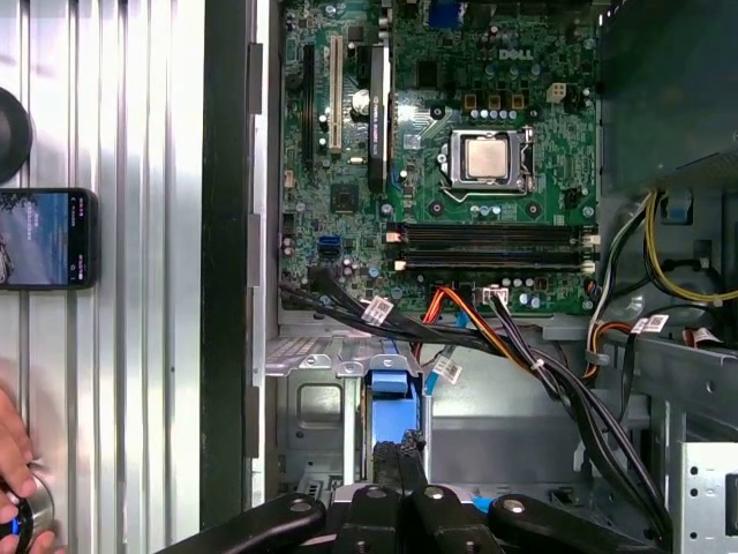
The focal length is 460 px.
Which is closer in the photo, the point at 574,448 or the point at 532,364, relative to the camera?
the point at 532,364

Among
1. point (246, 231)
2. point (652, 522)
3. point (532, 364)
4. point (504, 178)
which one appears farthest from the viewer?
point (504, 178)

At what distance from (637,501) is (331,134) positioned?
0.986 feet

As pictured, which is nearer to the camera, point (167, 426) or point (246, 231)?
point (246, 231)

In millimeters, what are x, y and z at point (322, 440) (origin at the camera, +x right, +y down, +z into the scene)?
(-38, 126, 364)

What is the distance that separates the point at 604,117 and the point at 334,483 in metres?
0.355

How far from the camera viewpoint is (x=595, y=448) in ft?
0.831

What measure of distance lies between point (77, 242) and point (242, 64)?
0.244m

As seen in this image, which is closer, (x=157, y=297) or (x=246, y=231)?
(x=246, y=231)

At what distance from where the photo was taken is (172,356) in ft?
1.211

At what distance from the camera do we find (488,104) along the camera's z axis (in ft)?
1.152

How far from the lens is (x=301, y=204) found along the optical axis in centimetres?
34.8

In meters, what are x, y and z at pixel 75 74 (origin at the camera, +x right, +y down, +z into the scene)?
(-0.240, -0.170, 0.369)

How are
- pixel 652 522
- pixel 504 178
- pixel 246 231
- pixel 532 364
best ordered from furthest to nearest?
pixel 504 178
pixel 532 364
pixel 652 522
pixel 246 231

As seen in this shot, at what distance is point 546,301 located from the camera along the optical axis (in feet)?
1.156

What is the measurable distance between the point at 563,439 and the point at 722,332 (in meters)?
0.141

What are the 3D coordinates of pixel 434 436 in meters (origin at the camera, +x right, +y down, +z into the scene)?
(0.053, 0.125, 0.369)

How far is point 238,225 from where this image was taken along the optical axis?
19.4cm

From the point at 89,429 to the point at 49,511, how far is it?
0.240 feet

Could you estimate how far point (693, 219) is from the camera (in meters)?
0.363

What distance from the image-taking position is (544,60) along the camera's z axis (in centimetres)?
35.2

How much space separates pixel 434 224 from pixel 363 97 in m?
0.111

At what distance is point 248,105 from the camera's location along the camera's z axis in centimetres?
19.9
